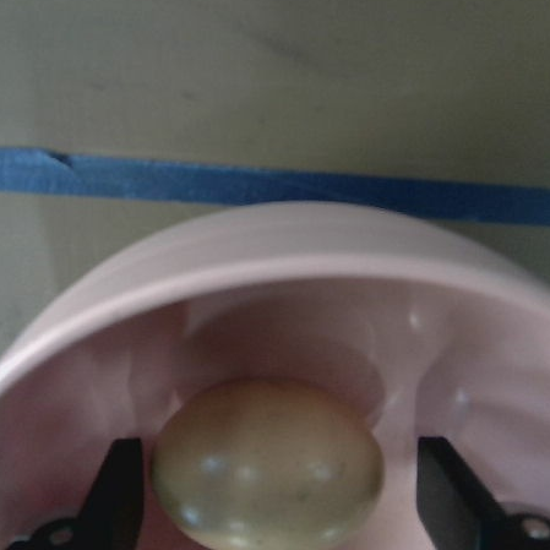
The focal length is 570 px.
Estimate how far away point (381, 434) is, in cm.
15.4
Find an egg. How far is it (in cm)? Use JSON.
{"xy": [267, 477], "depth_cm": 12.6}
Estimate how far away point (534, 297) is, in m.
0.110
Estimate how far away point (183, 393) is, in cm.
14.9
